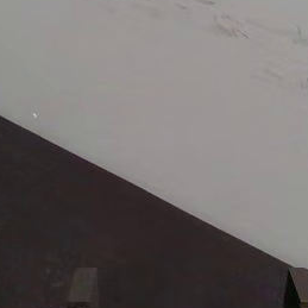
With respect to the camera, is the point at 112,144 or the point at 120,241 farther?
the point at 112,144

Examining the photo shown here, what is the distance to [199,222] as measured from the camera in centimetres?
44.2

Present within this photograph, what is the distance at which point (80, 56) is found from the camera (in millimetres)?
442

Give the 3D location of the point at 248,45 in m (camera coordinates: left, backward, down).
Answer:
(-0.079, -0.387, -0.091)

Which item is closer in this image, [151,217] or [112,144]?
[151,217]

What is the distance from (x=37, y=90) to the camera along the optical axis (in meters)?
0.470

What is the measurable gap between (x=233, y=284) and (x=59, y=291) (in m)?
0.144

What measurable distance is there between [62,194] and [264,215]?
0.610 ft

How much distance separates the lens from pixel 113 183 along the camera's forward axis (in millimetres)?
449

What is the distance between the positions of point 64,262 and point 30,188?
3.43 inches

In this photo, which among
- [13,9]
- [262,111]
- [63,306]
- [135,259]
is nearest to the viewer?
[63,306]

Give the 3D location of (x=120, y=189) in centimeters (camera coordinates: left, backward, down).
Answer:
(3.1, -44.4, 3.3)

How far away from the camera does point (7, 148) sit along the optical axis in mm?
441

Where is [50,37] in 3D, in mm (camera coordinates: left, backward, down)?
(97, -444, -110)

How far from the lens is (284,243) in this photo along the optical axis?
1.441 ft

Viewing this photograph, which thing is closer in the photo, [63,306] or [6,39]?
[63,306]

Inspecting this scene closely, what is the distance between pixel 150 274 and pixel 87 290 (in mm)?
200

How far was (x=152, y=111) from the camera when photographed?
1.436 ft

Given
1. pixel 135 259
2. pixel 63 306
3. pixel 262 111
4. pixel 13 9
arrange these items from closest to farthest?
pixel 63 306 < pixel 135 259 < pixel 262 111 < pixel 13 9

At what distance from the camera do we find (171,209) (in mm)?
444

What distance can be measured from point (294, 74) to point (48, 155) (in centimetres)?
23.8

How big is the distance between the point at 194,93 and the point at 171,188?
0.324 ft

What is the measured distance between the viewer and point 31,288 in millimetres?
311
